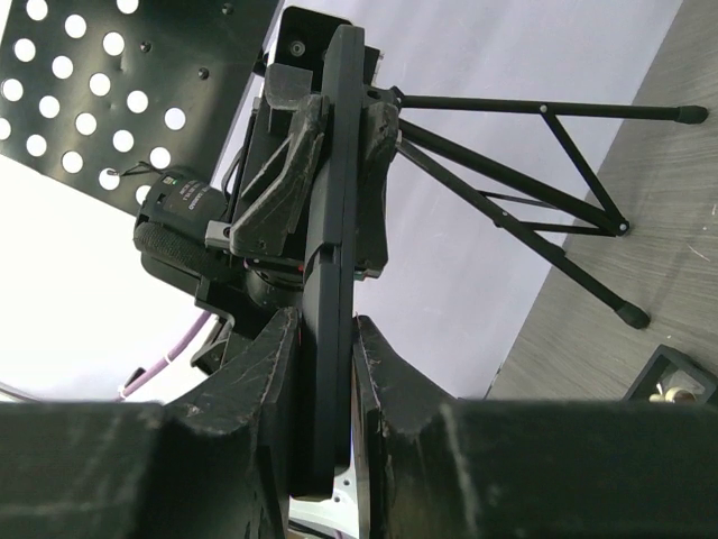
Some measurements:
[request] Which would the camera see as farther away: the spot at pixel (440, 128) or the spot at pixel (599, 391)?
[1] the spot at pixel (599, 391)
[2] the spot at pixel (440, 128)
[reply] [2] the spot at pixel (440, 128)
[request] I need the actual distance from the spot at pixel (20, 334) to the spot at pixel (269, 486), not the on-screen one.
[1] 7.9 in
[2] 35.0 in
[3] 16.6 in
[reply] [2] 35.0 in
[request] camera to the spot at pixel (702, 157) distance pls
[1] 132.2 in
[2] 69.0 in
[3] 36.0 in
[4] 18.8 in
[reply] [4] 18.8 in
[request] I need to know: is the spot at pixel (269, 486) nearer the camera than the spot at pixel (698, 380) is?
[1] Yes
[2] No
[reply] [1] Yes
